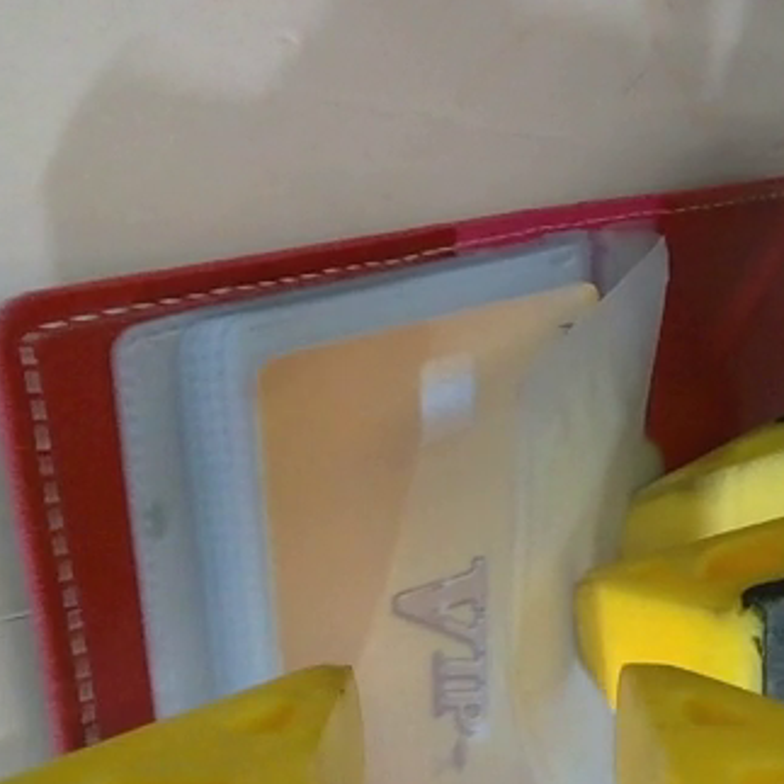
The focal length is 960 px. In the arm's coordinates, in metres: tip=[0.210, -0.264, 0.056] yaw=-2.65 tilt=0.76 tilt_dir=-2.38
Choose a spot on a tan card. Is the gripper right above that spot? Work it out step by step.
Tan card: at (387, 578)
Where the gripper would land: (327, 605)
Offset right in the picture ≈ 0.009 m
Offset up in the picture ≈ 0.001 m
Picture right, in the arm's axes = (cos(yaw), sin(yaw)) = (cos(-2.65), sin(-2.65)) = (-0.882, -0.472)
Picture up, in the arm's axes = (-sin(yaw), cos(yaw)) = (0.472, -0.882)
Move = offset right * picture right + offset up * picture up = 0.009 * (-0.882, -0.472) + 0.001 * (0.472, -0.882) = (-0.007, -0.005) m
Target = tip + move = (0.210, -0.264) + (-0.007, -0.005) = (0.203, -0.269) m
Length of the move = sqrt((-0.007)^2 + (-0.005)^2) = 0.009 m
Lined up (within 0.02 m)? 0.009 < 0.02, so yes
